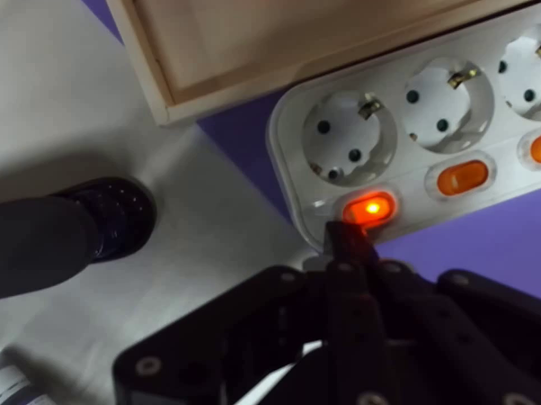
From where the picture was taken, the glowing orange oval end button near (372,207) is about 17.1 cm away.
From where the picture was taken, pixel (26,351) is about 20.8 cm away.
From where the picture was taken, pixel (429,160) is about 16.9 cm away.
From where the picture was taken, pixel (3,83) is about 19.4 cm away.
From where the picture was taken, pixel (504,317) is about 10.7 cm away.
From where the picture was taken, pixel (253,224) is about 20.9 cm away.
